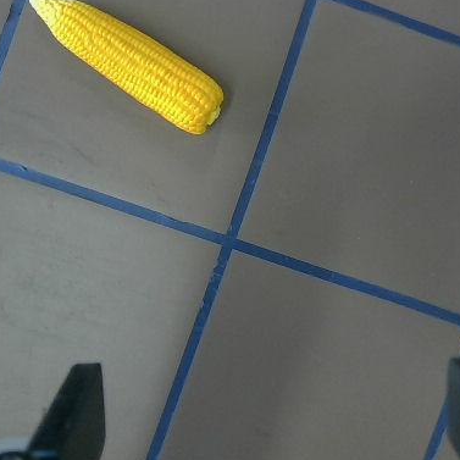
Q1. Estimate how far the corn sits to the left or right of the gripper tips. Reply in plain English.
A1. It comes to 3.4 in to the left.

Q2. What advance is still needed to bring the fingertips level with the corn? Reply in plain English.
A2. Looks like 11.8 in.

